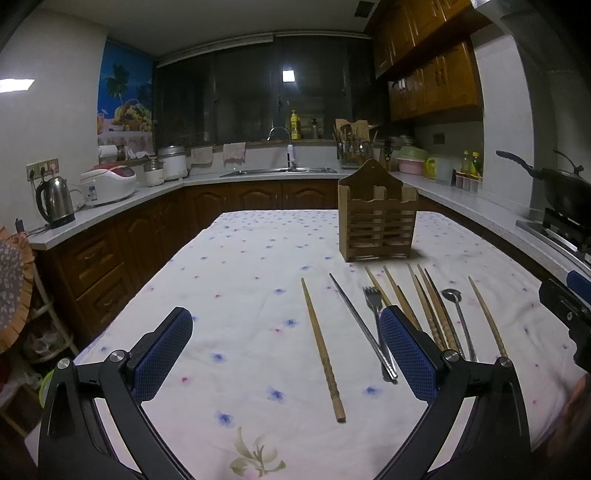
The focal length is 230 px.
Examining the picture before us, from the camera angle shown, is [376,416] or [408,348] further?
[376,416]

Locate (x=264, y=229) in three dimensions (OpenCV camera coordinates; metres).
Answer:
(-0.052, -0.033, 0.589)

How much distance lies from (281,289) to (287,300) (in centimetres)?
2.9

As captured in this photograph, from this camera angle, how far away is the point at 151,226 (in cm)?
115.0

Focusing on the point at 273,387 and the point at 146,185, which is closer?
the point at 273,387

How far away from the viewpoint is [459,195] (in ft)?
2.588

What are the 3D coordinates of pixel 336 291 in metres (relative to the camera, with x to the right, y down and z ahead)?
(0.076, 0.072, 0.323)

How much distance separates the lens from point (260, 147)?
1862 mm

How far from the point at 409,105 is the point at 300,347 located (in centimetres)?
184.0

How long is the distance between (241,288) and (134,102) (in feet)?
7.479

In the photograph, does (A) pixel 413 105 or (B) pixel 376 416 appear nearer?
(B) pixel 376 416

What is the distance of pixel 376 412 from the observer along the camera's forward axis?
143 mm

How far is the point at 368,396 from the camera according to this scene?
6.33 inches

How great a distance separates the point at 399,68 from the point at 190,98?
6.518 ft

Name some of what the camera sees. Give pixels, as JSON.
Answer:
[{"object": "kettle", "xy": [54, 202]}, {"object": "sink", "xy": [281, 170]}]

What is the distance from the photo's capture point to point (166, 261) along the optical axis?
130.3 cm

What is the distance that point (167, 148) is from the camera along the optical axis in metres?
1.609

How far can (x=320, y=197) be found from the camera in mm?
1448
